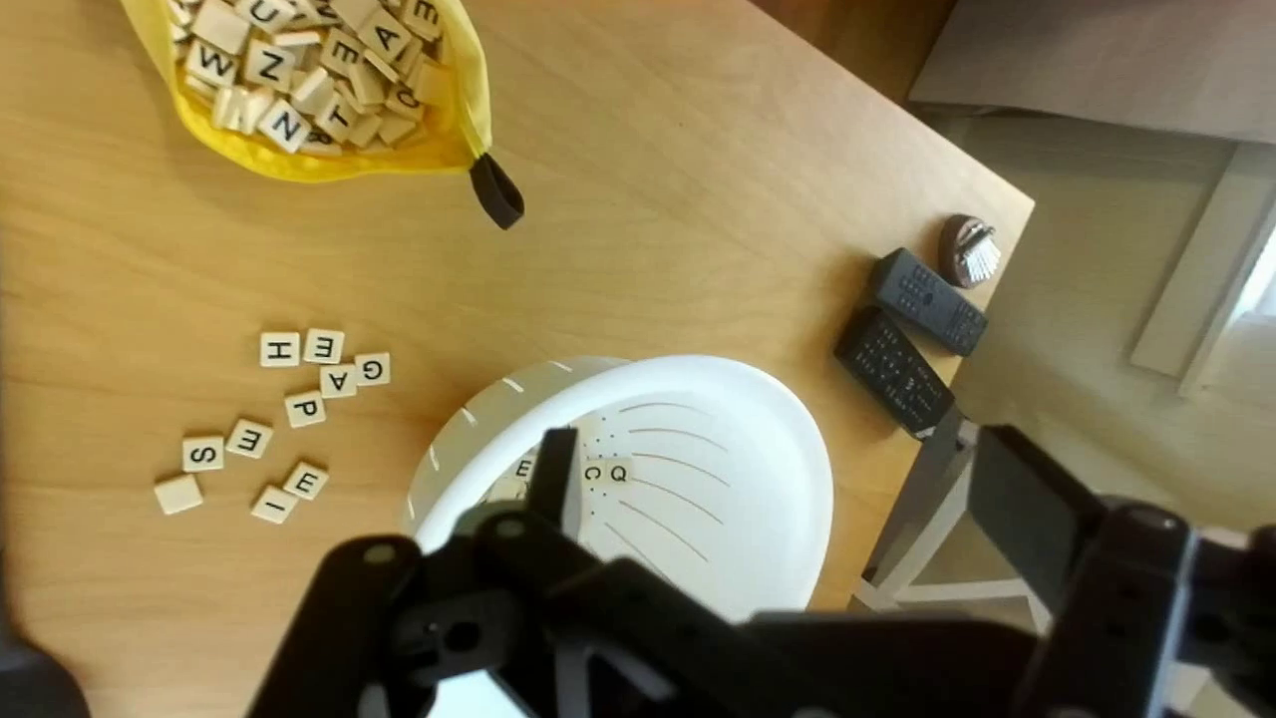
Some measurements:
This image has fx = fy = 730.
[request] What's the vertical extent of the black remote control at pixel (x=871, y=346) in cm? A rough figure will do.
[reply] 3 centimetres
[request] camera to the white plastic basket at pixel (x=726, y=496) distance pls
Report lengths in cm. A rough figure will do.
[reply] 48 centimetres
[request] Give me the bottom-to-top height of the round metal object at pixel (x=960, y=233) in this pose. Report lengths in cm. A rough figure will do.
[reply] 2 centimetres
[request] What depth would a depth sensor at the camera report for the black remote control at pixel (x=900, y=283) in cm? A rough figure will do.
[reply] 60 centimetres
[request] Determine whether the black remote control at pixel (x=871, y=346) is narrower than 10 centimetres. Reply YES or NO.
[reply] YES
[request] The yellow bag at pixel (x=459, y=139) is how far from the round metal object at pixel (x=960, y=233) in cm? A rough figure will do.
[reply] 45 centimetres
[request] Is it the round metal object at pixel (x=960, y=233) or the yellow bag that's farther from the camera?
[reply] The round metal object
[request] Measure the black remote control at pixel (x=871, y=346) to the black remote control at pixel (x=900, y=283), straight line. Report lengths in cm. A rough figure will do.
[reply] 6 centimetres
